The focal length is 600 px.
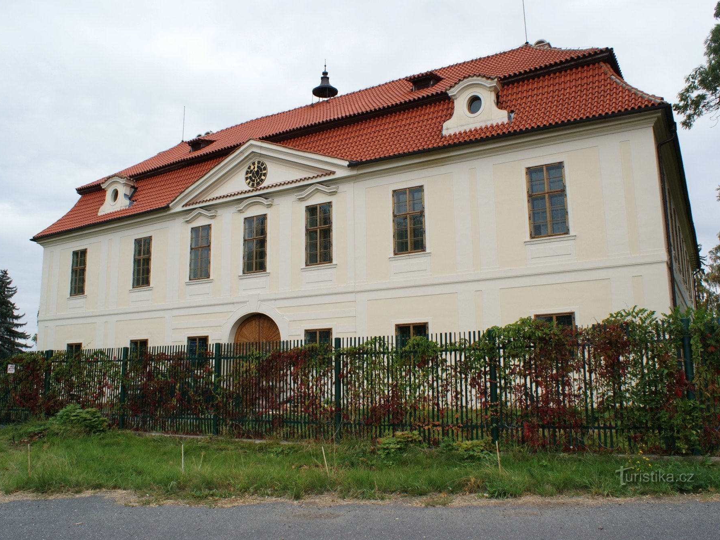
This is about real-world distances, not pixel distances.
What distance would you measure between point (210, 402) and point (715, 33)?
15.4 metres

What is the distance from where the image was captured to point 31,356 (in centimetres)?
1457

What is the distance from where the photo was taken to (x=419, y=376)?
9350 mm

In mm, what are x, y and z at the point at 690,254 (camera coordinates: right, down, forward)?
(14489, -701, 26110)

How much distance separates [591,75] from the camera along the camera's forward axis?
45.3 feet

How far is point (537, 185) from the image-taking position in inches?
536

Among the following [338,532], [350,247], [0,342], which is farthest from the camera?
[0,342]

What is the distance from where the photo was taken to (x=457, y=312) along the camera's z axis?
551 inches

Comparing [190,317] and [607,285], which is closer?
[607,285]

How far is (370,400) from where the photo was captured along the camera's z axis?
9.66 meters

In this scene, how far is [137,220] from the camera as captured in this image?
64.5ft

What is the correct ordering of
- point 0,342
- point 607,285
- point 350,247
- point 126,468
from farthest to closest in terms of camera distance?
point 0,342 → point 350,247 → point 607,285 → point 126,468

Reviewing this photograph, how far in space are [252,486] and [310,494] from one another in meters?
0.72

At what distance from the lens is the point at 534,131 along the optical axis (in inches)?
529

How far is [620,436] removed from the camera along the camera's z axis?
8.02m

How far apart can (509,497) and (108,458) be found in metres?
6.24

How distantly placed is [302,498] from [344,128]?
12300mm

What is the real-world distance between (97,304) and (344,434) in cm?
1369

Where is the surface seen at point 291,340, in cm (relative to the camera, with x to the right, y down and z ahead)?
(-181, 186, 1593)

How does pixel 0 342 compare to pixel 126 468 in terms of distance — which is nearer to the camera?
pixel 126 468

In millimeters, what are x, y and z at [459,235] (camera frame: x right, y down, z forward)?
(2372, -833, 14248)

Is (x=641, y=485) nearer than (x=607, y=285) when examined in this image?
Yes

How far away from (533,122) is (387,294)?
5.31 meters
